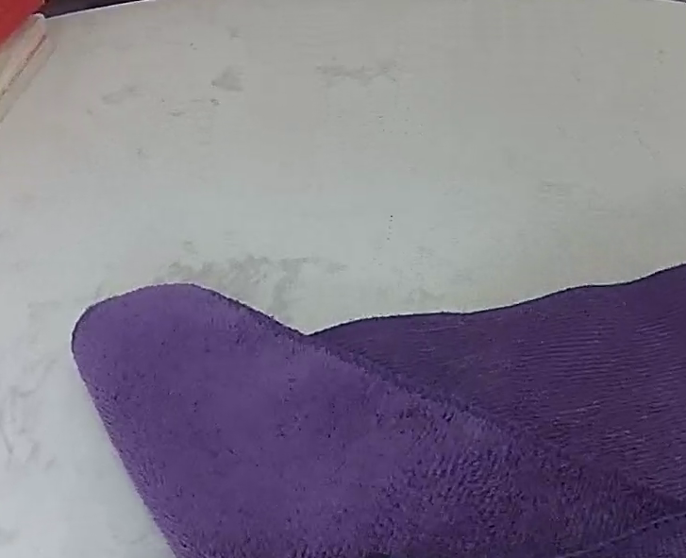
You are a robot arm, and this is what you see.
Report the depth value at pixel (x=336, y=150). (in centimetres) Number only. 30
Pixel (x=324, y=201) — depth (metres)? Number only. 0.27
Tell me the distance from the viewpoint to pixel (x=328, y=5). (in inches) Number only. 16
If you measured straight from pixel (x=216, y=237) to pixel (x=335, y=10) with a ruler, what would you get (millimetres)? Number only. 199
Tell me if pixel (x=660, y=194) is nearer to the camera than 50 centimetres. Yes.
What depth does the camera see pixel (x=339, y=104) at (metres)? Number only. 0.32
